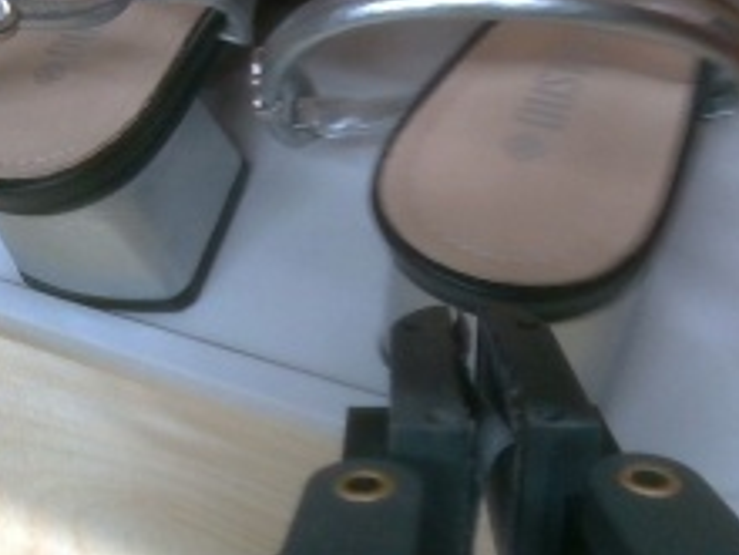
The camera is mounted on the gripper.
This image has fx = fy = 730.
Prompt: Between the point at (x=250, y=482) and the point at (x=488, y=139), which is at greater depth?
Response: point at (x=250, y=482)

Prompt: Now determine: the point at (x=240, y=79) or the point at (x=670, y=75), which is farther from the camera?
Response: point at (x=240, y=79)

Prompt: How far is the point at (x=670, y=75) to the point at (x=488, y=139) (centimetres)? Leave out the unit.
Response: 3.6

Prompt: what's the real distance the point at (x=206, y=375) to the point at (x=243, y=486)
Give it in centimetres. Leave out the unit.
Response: 2.7

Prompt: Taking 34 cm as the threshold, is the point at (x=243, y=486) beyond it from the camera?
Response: No.

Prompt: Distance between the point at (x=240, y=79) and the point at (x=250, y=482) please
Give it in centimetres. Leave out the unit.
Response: 11.9

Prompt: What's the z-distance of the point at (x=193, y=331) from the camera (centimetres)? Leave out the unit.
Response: 18.1

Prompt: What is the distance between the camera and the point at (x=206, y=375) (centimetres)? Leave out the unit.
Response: 17.2

